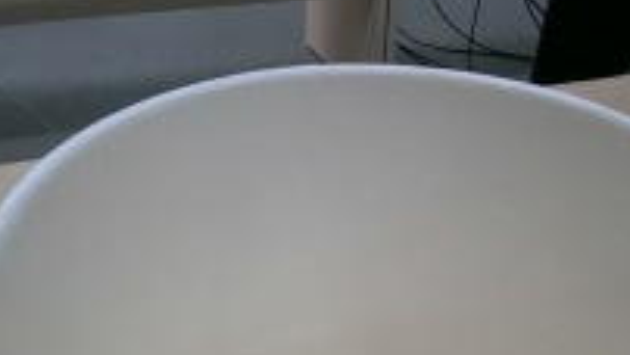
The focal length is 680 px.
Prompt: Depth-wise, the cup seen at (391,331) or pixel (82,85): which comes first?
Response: cup seen at (391,331)

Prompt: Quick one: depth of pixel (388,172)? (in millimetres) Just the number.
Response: 113

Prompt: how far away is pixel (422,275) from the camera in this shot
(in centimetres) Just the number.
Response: 12

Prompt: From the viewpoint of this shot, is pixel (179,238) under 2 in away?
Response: No

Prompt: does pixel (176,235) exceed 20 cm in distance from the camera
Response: No

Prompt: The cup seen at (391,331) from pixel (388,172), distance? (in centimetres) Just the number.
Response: 3

